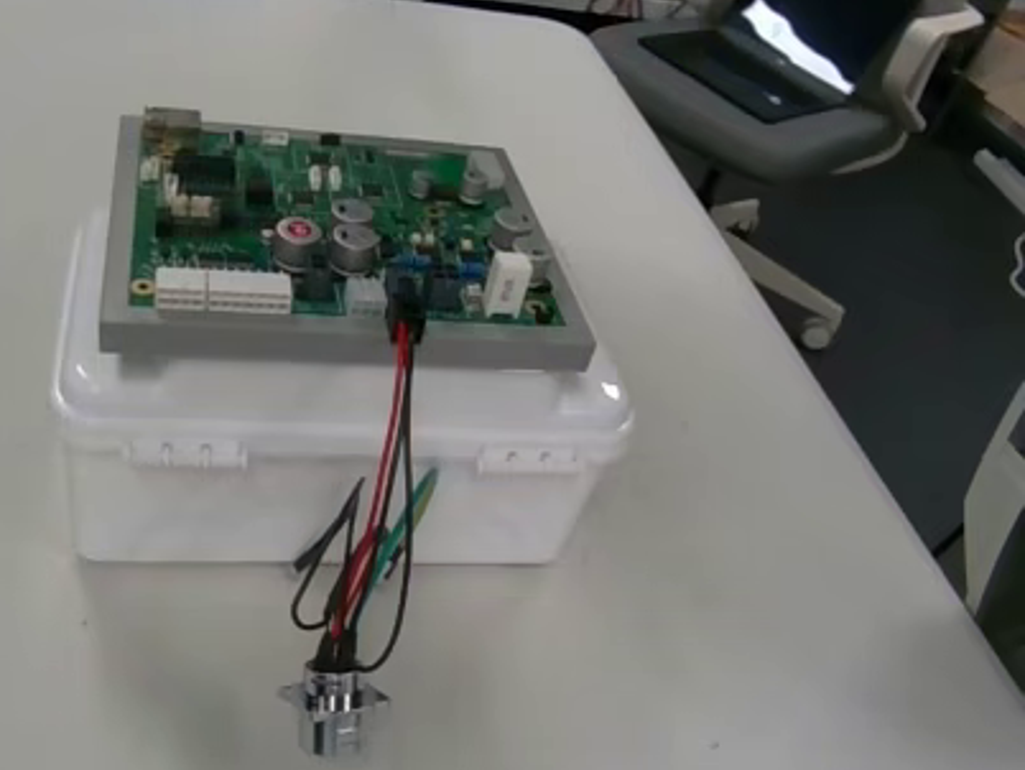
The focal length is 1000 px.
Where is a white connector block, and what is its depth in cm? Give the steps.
Pixel: (223, 289)
Opposite edges: (206, 290), (291, 293)
Apparent size = sqrt((291 - 206)^2 + (293 - 290)^2) = 85 px
True size: about 3.1 cm
Depth = focal length * true size / apparent size = 1000 * 3.1 / 85 = 36.5 cm
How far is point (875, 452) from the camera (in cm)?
177.7
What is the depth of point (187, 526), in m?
0.438
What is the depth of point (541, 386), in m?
0.421
